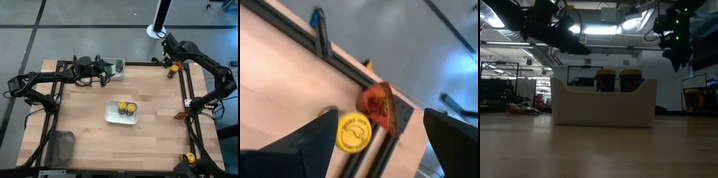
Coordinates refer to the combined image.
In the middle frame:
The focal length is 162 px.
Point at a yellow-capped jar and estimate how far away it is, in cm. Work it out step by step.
Pixel: (353, 132)
Opposite edges: (351, 153), (357, 112)
Span in pixels = √((357 − 351)² + (153 − 112)²) = 41 px
Physical span ≈ 5.2 cm
Depth = focal length × physical span ÷ span in pixels = 162 × 5.2 ÷ 41 = 20.5 cm
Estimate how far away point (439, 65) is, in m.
1.669
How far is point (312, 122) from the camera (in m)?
0.082
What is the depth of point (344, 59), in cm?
29.2
